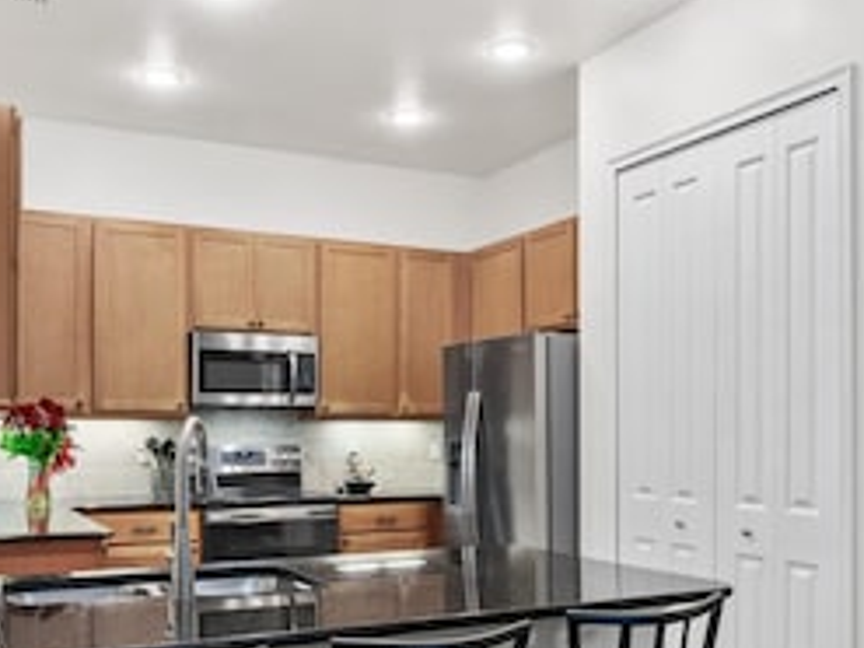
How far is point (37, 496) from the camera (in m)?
3.994
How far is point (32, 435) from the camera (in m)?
4.043
